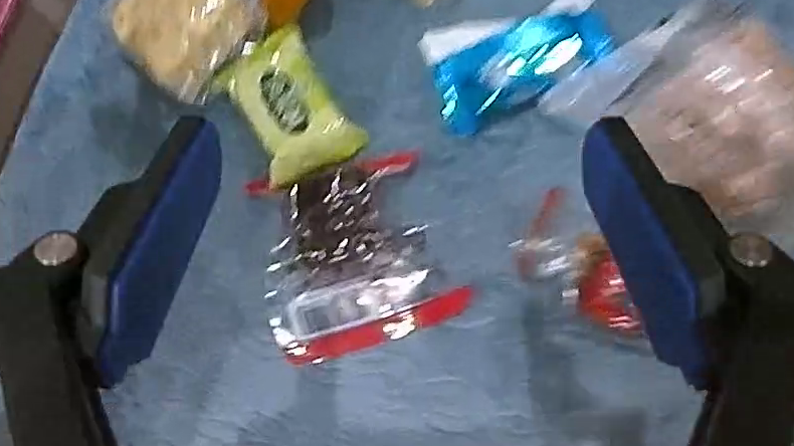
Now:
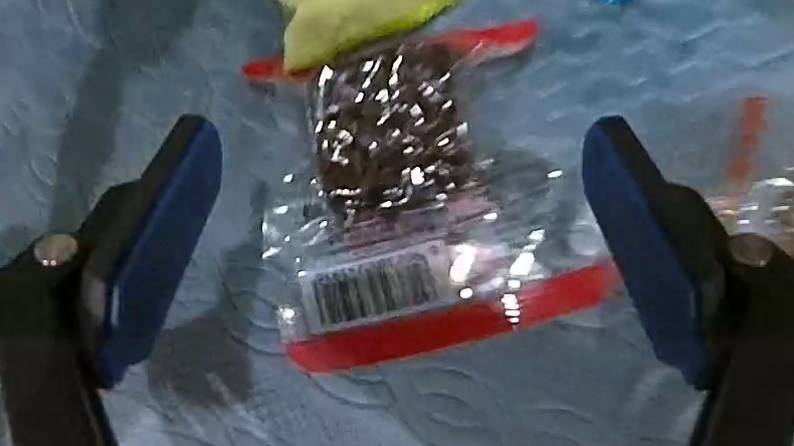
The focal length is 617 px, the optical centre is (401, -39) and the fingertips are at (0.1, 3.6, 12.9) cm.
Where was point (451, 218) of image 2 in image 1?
[374, 266]
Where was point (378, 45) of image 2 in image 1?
[324, 171]
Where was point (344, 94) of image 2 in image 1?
[306, 198]
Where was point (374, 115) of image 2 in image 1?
[325, 208]
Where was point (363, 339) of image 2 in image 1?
[328, 342]
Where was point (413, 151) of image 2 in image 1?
[349, 228]
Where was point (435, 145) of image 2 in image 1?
[361, 223]
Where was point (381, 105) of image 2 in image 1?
[328, 203]
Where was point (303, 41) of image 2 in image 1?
[280, 171]
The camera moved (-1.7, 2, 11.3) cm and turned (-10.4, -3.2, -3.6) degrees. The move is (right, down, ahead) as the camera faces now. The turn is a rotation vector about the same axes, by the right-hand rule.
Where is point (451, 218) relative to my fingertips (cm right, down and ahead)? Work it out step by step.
Match in image 1: (374, 266)
Lens distortion: too large to triangulate
Depth ≈ 14.1 cm
Right of the camera ≈ 1.2 cm
Down from the camera ≈ 6.3 cm
Offset = (right, down, depth) − fingertips = (1.2, 6.3, 14.1) − (0.1, 3.6, 12.9) = (1.1, 2.7, 1.2) cm
If I closed now, would that point be between the fingertips? no
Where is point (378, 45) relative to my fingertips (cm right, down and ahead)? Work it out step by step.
Match in image 1: (324, 171)
Lens distortion: too large to triangulate
Depth ≈ 15.3 cm
Right of the camera = (x − centre x) × depth ÷ focal length = (378 − 401) × 15.3 ÷ 617 = -0.6 cm
Down from the camera = (y − centre y) × depth ÷ focal length = (45 − (-39)) × 15.3 ÷ 617 = 2.1 cm
Offset = (right, down, depth) − fingertips = (-0.6, 2.1, 15.3) − (0.1, 3.6, 12.9) = (-0.7, -1.5, 2.4) cm
If I closed now, would that point be between the fingertips? no
